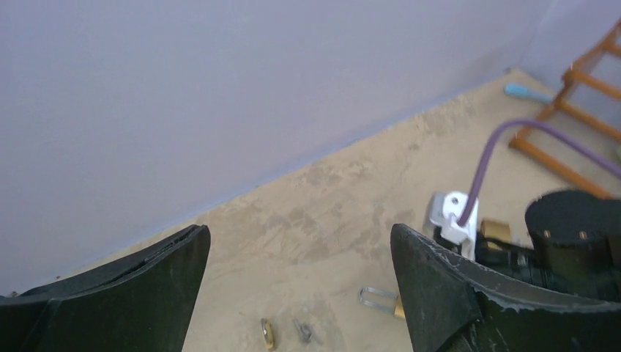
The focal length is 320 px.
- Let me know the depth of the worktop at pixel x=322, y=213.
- 542 mm.
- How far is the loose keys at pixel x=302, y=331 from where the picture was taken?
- 430 mm.
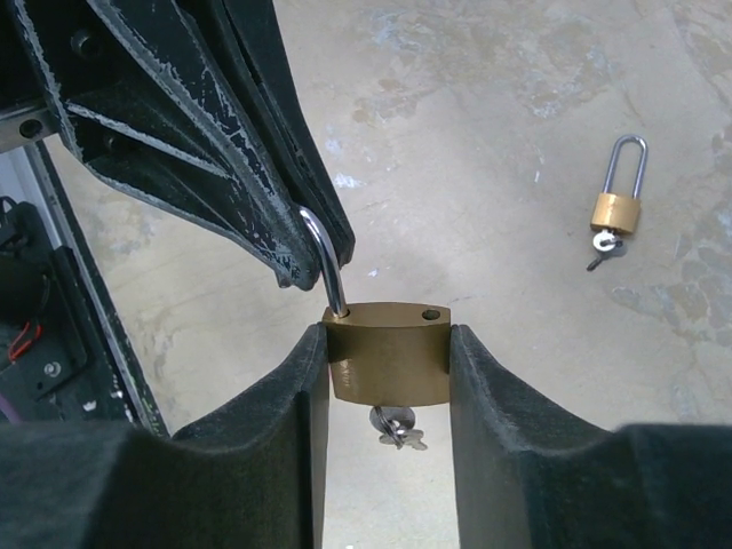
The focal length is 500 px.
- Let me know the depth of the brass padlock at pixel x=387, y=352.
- 141 mm.
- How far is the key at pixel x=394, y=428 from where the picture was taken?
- 156 mm.
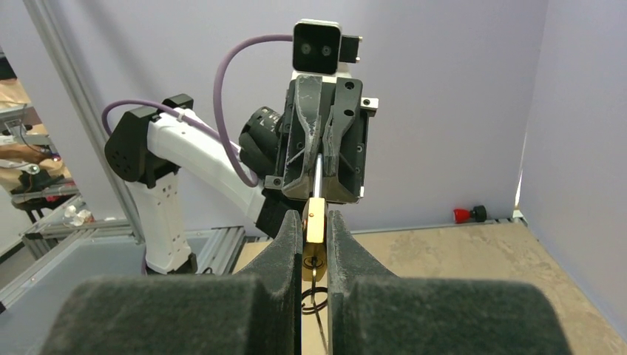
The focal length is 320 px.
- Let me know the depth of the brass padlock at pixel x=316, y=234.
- 113 mm.
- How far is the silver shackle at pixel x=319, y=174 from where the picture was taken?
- 168 mm.
